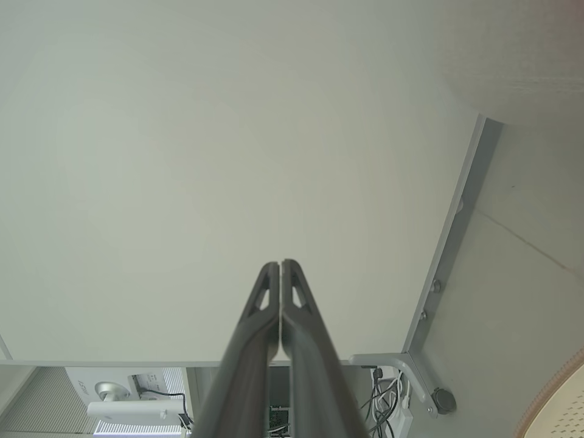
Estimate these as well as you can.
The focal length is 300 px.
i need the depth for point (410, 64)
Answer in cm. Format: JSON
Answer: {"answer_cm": 60.7}
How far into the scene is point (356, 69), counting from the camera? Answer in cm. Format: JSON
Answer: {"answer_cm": 60.0}
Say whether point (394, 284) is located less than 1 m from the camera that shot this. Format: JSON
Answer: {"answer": true}
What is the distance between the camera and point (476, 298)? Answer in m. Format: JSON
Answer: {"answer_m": 0.728}
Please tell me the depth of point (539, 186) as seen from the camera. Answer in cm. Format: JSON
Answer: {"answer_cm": 58.6}
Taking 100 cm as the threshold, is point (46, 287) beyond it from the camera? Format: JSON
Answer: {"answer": false}
